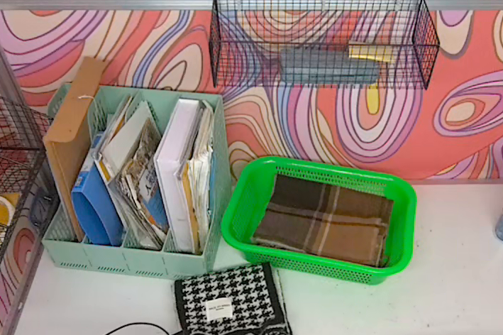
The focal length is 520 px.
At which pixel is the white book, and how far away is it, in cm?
(184, 154), 90.6 cm
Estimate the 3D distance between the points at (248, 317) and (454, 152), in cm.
62.6
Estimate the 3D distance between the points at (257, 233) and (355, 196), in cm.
23.5
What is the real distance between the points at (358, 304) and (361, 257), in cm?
9.2
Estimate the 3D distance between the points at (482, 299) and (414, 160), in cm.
36.7
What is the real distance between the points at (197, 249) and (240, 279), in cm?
12.1
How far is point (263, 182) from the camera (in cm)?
113.9
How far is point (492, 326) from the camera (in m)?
0.990
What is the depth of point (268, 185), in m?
1.149
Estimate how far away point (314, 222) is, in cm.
109.3
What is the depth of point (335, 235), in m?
1.077
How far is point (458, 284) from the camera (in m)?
1.058
